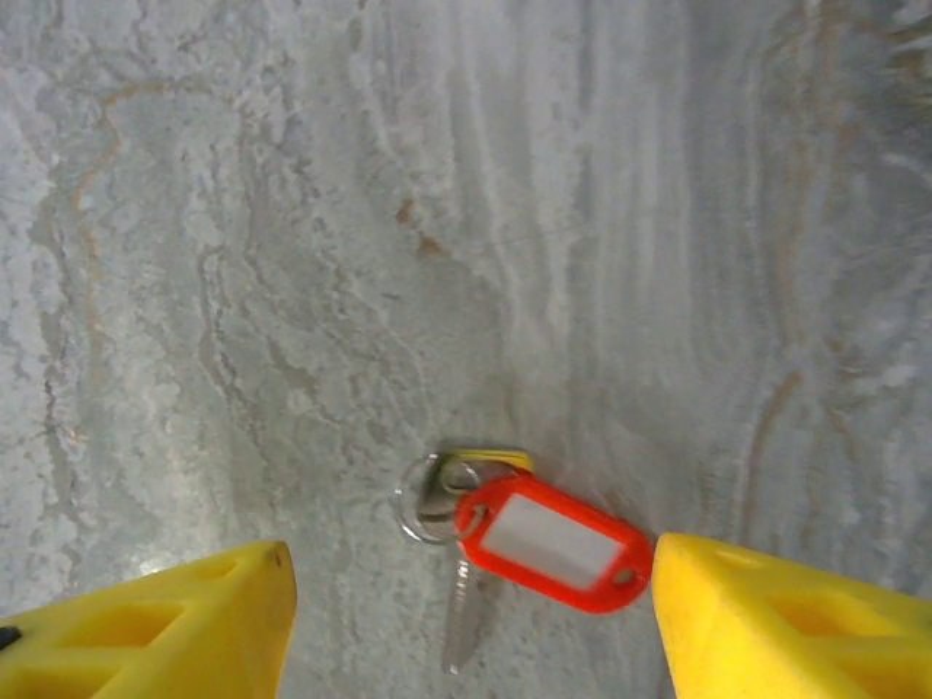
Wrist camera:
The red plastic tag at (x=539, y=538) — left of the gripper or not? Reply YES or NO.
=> NO
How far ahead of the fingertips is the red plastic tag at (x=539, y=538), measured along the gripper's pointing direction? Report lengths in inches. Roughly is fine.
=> Around 1 in to go.
